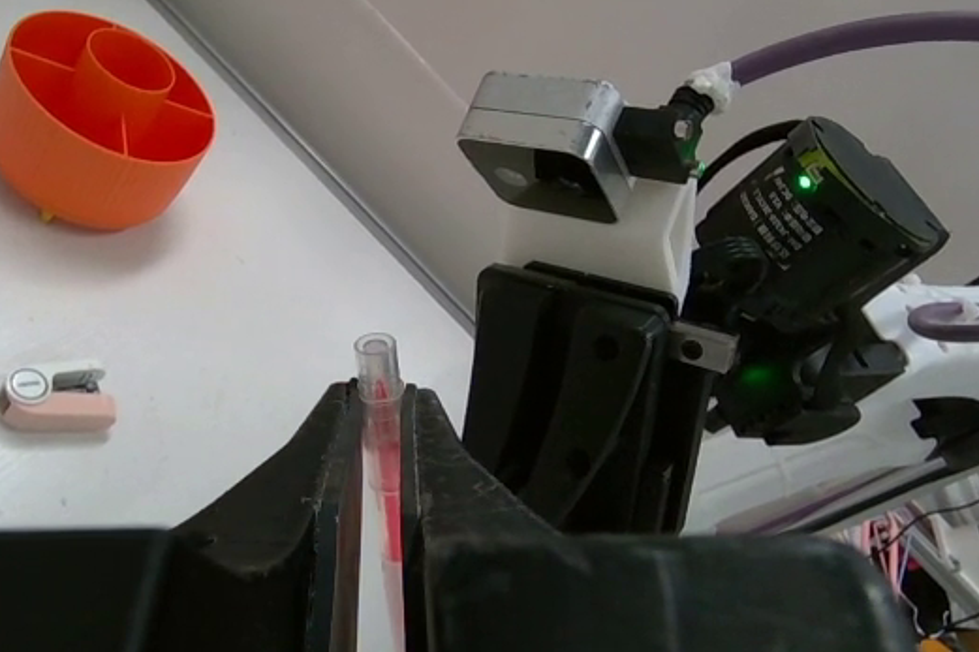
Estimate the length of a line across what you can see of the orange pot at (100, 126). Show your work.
Actual size ≈ 14.4 cm
Edge pixels: (66, 219), (129, 30)
Size in pixels = √((129 − 66)² + (219 − 30)²) = 199 px
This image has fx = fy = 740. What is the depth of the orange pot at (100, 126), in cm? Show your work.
Depth = focal length × actual size ÷ size in pixels = 740 × 14.4 ÷ 199 = 53.5 cm
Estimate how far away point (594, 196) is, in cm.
19.8
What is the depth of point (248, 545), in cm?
7.1
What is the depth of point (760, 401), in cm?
29.9
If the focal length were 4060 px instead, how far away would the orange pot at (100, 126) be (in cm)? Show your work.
Depth = focal length × actual size ÷ size in pixels = 4060 × 14.4 ÷ 199 = 293.8 cm
